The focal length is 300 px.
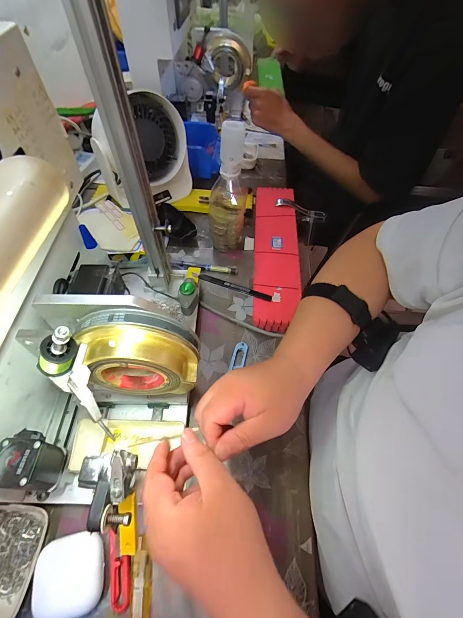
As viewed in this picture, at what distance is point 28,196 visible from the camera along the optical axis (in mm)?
100

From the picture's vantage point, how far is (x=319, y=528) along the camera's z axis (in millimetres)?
342

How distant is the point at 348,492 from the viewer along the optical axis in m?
0.322

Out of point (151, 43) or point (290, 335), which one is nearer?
point (290, 335)

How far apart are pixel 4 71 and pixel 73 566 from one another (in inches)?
18.50

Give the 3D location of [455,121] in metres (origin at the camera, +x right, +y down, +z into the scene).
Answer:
(0.595, -0.497, 0.798)

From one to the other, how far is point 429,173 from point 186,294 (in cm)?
89.1

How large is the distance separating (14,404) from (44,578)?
0.566 feet

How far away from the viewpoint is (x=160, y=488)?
0.222m

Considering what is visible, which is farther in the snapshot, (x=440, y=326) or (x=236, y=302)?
(x=236, y=302)

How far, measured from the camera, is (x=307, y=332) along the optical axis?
0.329 m

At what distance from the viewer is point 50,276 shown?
428 mm

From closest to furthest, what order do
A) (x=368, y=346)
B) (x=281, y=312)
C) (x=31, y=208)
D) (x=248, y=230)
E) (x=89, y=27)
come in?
(x=31, y=208), (x=89, y=27), (x=368, y=346), (x=281, y=312), (x=248, y=230)

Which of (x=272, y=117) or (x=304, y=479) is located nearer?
(x=304, y=479)

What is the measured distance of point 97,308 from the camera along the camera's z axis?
263mm

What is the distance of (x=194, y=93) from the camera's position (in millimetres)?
764

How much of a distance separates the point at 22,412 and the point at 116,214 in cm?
38.5

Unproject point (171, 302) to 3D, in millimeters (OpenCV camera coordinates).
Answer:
(-99, -11, 496)

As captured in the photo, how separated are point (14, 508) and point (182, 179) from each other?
59.4 cm

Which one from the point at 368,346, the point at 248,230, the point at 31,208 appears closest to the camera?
the point at 31,208

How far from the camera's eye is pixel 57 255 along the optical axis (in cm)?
43.5

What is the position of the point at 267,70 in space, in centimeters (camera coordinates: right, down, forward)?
(11.3, -75.4, 95.1)

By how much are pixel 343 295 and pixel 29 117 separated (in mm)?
363
